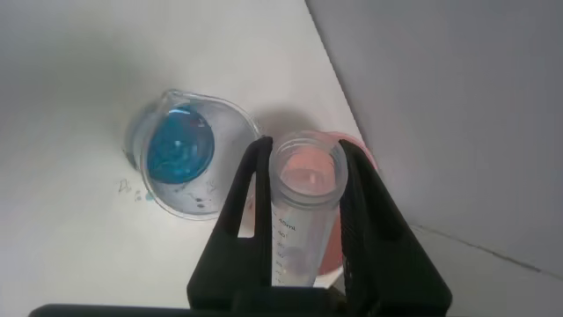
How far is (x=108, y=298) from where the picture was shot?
256mm

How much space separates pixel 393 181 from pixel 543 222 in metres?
0.168

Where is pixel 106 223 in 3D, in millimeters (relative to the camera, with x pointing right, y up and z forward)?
(-150, -53, 246)

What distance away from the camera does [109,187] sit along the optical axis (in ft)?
0.799

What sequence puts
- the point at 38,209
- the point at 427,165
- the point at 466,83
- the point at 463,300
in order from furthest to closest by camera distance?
the point at 463,300
the point at 427,165
the point at 466,83
the point at 38,209

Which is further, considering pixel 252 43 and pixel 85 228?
pixel 252 43

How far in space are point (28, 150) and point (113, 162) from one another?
2.21 inches

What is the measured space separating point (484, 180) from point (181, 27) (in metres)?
0.335

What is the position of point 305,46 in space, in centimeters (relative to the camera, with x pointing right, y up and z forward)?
(3.0, 13.2, 32.7)

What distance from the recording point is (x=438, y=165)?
330mm

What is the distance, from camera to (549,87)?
0.204 m

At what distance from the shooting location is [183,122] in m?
0.263

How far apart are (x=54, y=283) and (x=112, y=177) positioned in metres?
0.096

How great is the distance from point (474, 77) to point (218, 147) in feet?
0.782

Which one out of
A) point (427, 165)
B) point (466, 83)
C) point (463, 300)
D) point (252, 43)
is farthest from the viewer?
point (463, 300)

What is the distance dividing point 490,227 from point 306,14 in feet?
1.070

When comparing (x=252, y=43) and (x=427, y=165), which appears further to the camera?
(x=427, y=165)

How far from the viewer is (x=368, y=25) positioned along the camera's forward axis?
283 mm

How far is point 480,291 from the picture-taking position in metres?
0.395

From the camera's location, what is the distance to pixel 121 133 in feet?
0.795

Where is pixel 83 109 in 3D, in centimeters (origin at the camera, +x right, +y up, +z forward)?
(-15.6, 4.1, 22.5)

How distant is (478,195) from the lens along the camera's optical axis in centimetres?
31.4

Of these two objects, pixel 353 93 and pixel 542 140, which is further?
pixel 353 93
